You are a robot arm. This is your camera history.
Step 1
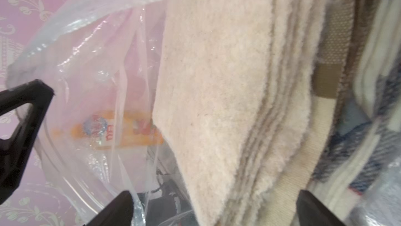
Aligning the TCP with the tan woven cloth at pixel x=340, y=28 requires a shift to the right.
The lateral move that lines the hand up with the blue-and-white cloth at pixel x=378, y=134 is thirteen centimetres to the right.
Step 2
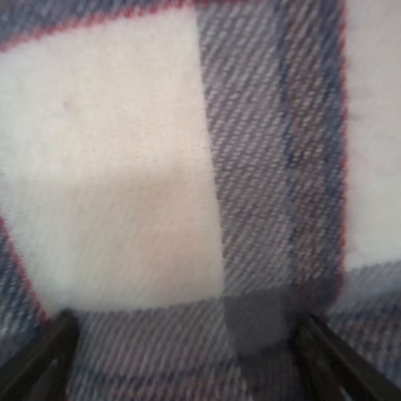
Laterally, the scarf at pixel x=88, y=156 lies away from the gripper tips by three centimetres to the left.
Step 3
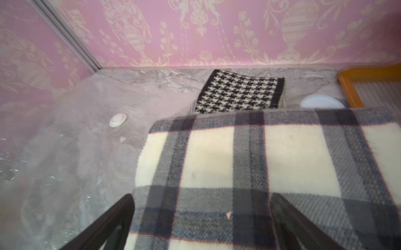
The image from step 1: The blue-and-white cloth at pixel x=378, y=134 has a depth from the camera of fifteen centimetres.
